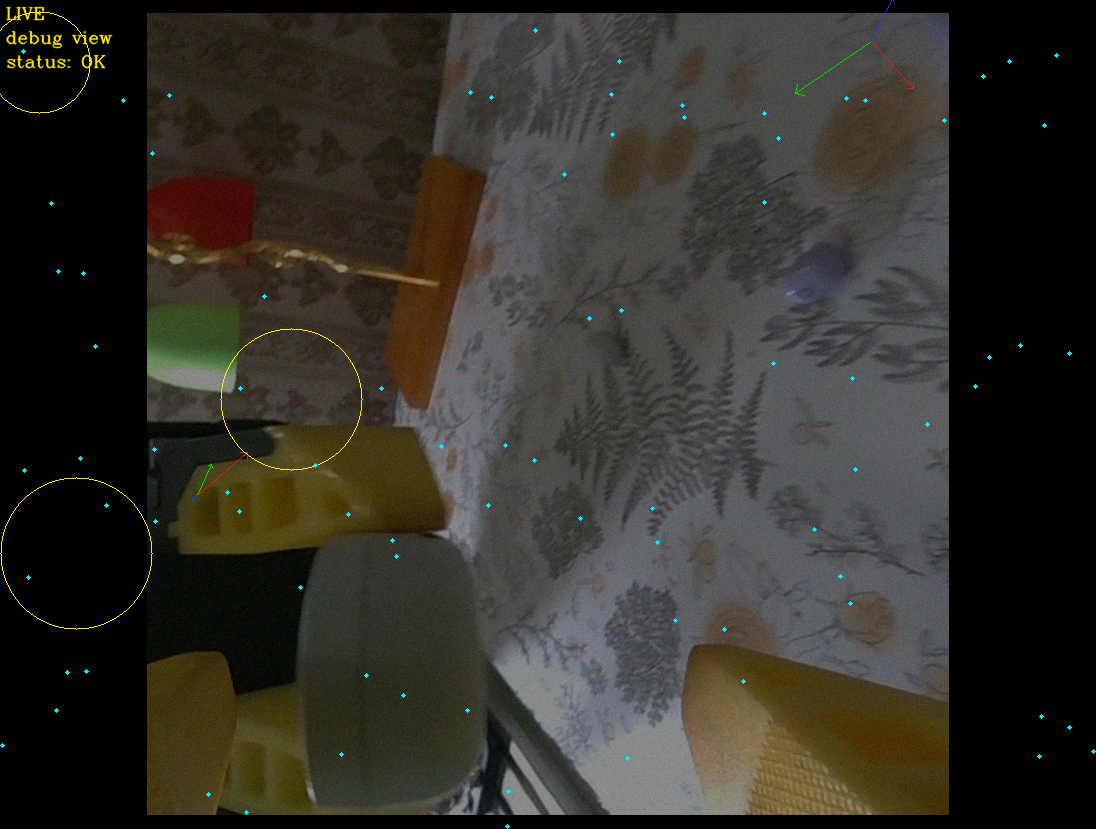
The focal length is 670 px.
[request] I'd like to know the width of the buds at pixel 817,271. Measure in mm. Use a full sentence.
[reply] The breadth of the buds at pixel 817,271 is about 16 millimetres.
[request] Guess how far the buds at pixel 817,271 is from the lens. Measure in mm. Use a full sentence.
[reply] From where the picture was taken, the buds at pixel 817,271 is about 228 millimetres away.
